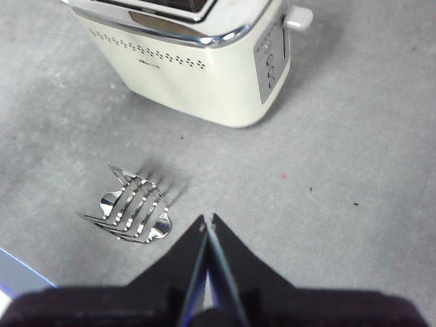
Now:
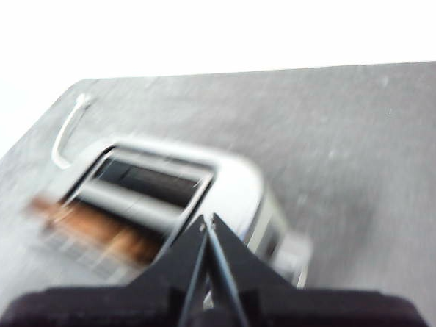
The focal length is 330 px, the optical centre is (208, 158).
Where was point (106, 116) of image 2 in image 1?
out of view
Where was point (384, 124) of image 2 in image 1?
out of view
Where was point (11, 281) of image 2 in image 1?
[8, 86]
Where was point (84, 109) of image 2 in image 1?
out of view
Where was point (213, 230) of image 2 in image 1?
on the gripper
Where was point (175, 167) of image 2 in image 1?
out of view
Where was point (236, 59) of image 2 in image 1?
out of view
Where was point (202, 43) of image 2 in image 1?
out of view
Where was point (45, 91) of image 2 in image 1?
out of view
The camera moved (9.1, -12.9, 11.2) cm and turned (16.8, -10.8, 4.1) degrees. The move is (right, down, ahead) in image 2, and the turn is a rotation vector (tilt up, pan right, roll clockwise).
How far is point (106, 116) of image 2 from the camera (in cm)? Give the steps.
Same point in image 1: out of view, so can't triangulate
Depth ≈ 80.3 cm
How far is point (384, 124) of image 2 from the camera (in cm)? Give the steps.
Same point in image 1: out of view, so can't triangulate
Depth ≈ 45.2 cm
